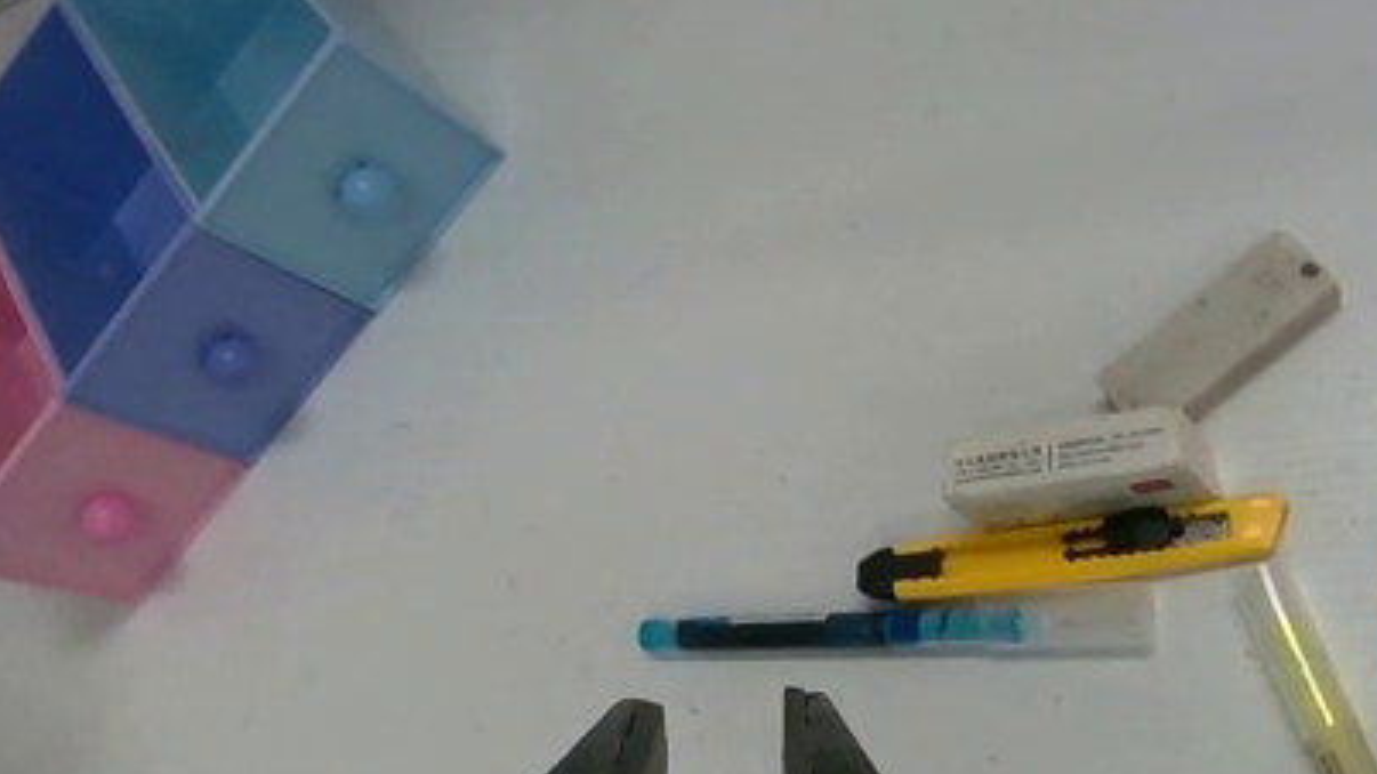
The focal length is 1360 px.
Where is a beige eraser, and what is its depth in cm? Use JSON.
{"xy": [1224, 323], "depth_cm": 30.7}
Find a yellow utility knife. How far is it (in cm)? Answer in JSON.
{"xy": [1073, 556], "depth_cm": 31.5}
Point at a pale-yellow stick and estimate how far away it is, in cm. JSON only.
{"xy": [1341, 751], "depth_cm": 27.8}
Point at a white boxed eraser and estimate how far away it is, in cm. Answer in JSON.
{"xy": [1080, 453], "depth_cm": 29.8}
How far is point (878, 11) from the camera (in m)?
0.394
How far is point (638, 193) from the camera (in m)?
0.426
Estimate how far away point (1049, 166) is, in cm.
35.3
